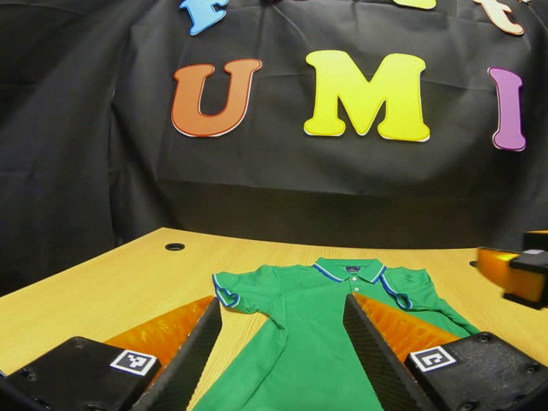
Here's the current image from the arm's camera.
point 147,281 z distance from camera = 17.0 inches
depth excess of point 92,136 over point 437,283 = 11.3 inches
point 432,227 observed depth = 23.0 inches
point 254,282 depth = 17.6 inches
